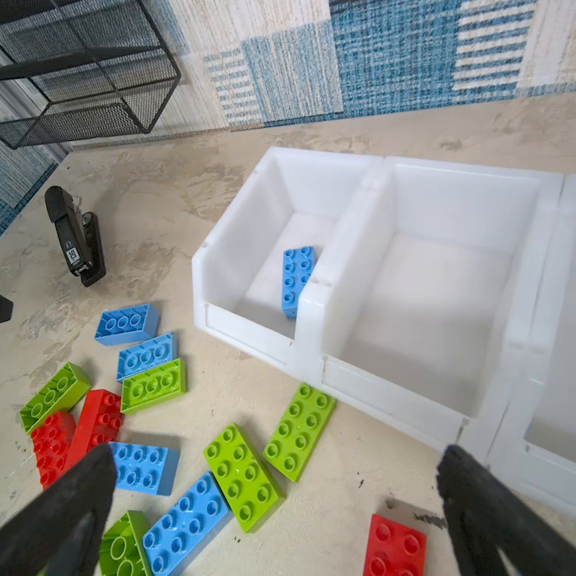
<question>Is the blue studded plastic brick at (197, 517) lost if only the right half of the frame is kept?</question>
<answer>yes</answer>
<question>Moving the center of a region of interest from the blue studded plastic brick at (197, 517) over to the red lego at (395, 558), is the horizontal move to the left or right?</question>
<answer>right</answer>
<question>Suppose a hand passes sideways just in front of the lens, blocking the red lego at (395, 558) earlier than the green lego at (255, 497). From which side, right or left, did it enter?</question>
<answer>right</answer>
